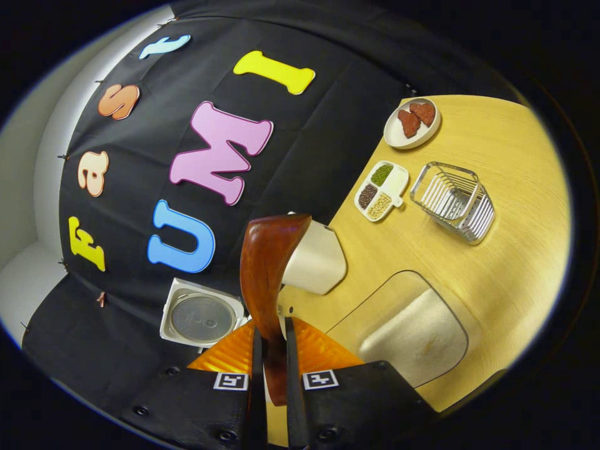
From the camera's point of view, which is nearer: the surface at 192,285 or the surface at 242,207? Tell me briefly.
That would be the surface at 192,285.
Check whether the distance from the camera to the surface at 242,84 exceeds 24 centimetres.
yes
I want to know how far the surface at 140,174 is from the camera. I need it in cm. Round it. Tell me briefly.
Estimated at 58 centimetres.
